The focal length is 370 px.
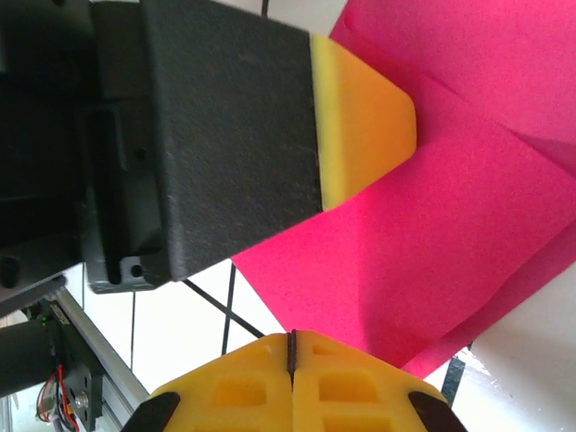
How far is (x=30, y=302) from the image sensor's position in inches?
2.92

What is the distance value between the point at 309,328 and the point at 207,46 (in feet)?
0.349

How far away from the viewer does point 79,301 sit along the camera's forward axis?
33.6 centimetres

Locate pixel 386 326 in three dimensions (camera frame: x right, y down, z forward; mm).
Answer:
(32, 36, 118)

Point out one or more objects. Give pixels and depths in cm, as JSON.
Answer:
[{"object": "paper", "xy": [451, 204], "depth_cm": 10.1}]

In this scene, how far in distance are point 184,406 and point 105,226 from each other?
0.043m

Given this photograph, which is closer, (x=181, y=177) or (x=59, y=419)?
(x=181, y=177)

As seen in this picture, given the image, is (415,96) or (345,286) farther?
(345,286)

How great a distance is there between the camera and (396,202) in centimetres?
11.2

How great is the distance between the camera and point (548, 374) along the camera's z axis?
89 millimetres

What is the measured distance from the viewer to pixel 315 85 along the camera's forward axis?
0.239ft

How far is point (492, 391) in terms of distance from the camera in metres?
0.098

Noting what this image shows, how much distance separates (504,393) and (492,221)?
0.045m

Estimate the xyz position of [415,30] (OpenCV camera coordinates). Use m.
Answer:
(0.036, -0.052, 0.103)

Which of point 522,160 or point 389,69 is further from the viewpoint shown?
point 389,69

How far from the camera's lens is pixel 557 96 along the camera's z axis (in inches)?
3.24

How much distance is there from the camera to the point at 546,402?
0.089m

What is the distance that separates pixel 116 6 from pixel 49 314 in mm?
388
